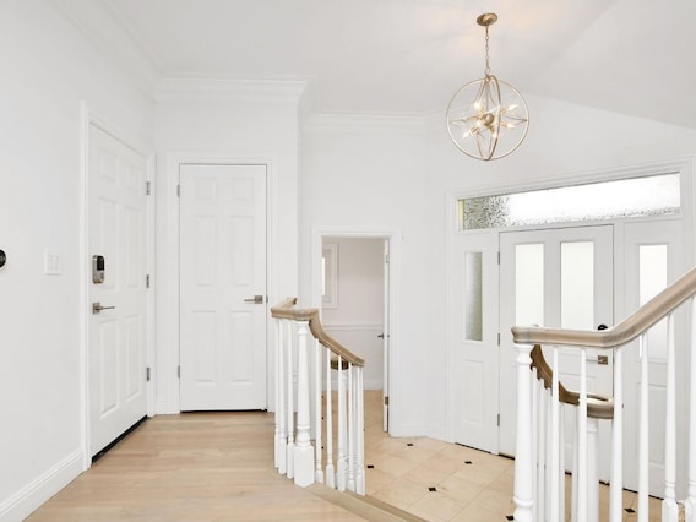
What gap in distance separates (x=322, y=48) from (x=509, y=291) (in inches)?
104

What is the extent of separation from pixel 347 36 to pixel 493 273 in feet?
8.04

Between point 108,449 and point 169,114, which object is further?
point 169,114

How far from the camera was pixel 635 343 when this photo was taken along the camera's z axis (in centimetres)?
330

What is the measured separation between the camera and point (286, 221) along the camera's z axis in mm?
3452

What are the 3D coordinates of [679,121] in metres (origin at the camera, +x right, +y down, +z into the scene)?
(2.37, -0.99, 2.89)

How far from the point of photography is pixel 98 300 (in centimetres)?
262

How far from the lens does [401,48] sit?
2966 mm

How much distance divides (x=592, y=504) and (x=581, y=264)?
244 cm

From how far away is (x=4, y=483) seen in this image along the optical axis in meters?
1.84

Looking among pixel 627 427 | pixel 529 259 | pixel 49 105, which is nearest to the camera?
pixel 49 105

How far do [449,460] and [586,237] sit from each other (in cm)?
235

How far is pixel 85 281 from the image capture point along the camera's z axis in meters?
2.42

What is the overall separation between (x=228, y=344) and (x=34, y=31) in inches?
89.9

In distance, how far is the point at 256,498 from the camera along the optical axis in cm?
207

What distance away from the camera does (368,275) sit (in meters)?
6.06

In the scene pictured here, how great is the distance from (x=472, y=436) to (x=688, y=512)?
2.95 metres

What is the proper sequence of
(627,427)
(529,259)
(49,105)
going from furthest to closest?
(529,259) > (627,427) > (49,105)

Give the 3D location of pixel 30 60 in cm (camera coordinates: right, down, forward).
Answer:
(-151, -95, 203)

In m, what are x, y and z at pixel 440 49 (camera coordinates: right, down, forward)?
(0.67, -1.52, 2.98)

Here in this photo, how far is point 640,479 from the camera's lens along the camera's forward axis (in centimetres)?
131

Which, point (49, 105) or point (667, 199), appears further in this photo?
point (667, 199)

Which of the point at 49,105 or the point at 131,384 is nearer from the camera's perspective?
the point at 49,105
